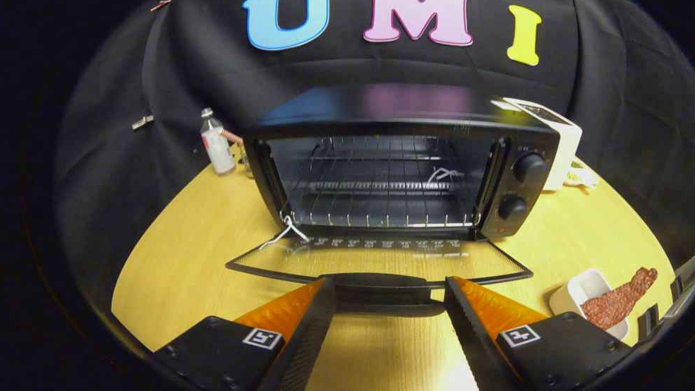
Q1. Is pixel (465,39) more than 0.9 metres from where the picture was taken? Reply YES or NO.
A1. NO

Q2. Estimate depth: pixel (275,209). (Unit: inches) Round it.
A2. 10 inches

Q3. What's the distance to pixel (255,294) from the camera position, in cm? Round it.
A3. 25 centimetres

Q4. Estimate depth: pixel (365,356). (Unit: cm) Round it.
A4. 18 centimetres

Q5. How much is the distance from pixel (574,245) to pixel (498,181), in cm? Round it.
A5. 22 centimetres

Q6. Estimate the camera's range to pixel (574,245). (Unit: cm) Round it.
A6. 22 centimetres

